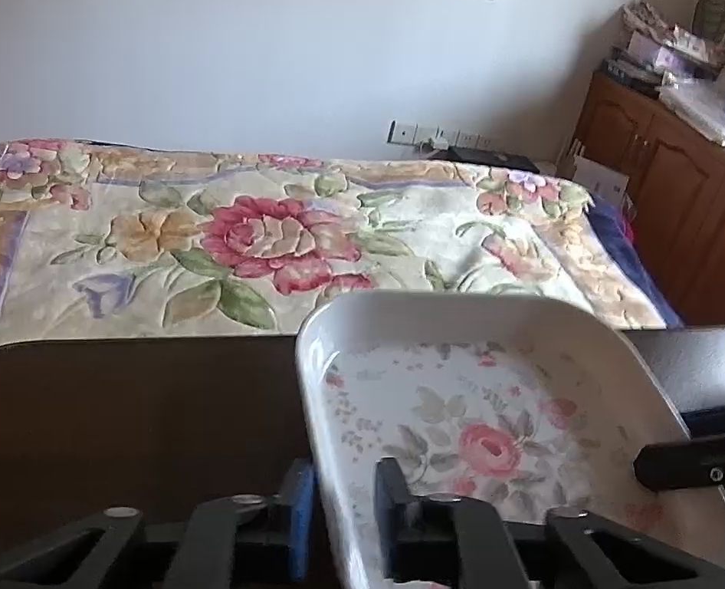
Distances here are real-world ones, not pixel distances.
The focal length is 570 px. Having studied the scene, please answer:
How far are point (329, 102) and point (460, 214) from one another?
907 mm

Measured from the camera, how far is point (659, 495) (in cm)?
18.6

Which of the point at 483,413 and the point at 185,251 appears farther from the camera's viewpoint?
the point at 185,251

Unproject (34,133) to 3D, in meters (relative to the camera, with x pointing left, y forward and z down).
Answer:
(1.089, 1.630, -0.561)

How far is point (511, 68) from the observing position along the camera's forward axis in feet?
6.117

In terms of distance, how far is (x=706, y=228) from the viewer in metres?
1.460

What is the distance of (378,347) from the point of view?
22.4 cm

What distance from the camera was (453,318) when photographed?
231 millimetres

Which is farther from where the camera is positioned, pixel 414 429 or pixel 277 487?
pixel 414 429

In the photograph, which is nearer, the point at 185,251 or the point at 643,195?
the point at 185,251

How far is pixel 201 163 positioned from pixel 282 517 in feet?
3.514

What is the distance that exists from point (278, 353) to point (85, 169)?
0.934 m

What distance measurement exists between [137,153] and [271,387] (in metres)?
1.025

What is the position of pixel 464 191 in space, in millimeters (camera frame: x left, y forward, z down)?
(-215, 1190, -220)

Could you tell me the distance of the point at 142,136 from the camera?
68.69 inches

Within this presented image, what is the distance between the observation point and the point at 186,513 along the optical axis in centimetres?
15.5

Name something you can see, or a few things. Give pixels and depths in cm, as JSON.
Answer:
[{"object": "dark table", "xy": [99, 414], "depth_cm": 17.6}]

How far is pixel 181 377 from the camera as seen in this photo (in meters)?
0.196
